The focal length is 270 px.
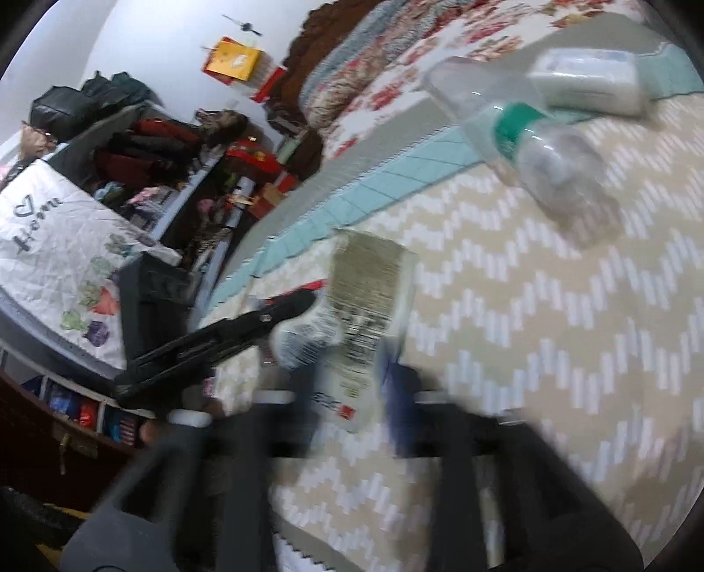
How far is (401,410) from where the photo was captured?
8.5 cm

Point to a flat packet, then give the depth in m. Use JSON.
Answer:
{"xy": [364, 308], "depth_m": 0.163}

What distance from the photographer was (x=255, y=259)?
509mm

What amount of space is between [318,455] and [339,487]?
0.101 ft

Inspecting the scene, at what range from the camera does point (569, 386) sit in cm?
7.7

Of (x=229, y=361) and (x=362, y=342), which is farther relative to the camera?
(x=229, y=361)

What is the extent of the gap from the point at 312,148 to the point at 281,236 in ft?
4.980

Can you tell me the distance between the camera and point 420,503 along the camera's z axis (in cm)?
9.7

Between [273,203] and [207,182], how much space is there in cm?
61.3

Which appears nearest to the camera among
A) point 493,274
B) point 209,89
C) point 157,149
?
point 493,274

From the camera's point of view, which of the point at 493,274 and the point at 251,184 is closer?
the point at 493,274

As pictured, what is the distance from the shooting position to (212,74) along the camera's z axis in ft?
4.979

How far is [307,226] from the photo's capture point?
1.218 feet

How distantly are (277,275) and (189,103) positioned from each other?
242.8 centimetres

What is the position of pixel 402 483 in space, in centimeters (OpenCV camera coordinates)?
(2.6, 10.2, 10.9)

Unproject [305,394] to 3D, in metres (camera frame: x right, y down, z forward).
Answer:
(-0.017, 0.040, 0.091)

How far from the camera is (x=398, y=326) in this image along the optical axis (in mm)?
162

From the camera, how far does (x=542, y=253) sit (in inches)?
4.38
